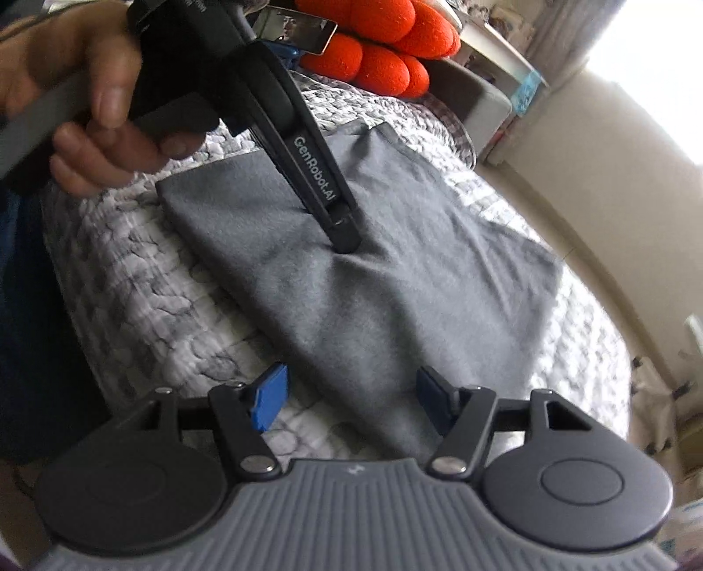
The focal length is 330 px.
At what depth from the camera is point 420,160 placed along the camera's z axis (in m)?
0.34

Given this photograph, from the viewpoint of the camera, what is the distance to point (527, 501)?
0.04 metres

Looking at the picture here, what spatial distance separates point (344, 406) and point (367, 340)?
3.7 cm

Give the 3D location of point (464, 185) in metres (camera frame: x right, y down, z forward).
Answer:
(0.152, -0.146, 0.413)

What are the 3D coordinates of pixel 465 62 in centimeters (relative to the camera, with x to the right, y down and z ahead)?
(61.9, -126.5, 139.4)

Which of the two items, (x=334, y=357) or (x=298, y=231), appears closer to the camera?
(x=334, y=357)

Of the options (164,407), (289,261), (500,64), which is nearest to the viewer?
(164,407)

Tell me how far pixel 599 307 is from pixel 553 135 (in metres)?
1.85

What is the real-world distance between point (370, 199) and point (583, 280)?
1.82 m

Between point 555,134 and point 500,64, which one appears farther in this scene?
point 555,134

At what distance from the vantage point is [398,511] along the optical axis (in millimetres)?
44

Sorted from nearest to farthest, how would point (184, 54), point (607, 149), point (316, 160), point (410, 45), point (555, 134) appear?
1. point (184, 54)
2. point (316, 160)
3. point (410, 45)
4. point (607, 149)
5. point (555, 134)

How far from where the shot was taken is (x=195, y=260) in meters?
0.18

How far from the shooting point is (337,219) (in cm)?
17.5

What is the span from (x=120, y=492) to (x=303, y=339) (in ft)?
0.40

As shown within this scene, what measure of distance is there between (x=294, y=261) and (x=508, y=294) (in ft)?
0.60

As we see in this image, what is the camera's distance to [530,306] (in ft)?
0.84

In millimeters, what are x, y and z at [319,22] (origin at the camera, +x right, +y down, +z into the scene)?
(-59, -470, 423)

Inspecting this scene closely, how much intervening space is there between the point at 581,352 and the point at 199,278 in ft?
1.19

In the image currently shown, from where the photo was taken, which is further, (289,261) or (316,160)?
(289,261)

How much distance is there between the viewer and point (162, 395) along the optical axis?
79 mm

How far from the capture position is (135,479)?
4.4 cm

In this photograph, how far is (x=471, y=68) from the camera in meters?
1.49
